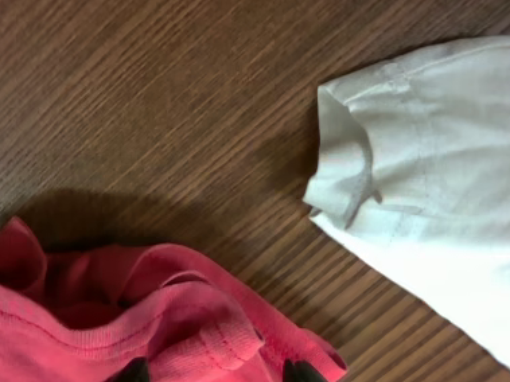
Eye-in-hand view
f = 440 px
Someone facing the camera is told to glance toward the white garment near (483, 188). With 12 o'clock straight ahead, should they glance nearer 9 o'clock or 3 o'clock?
9 o'clock
Would the white garment near (483, 188) get closer to the centre if the camera's view shifted right?
yes
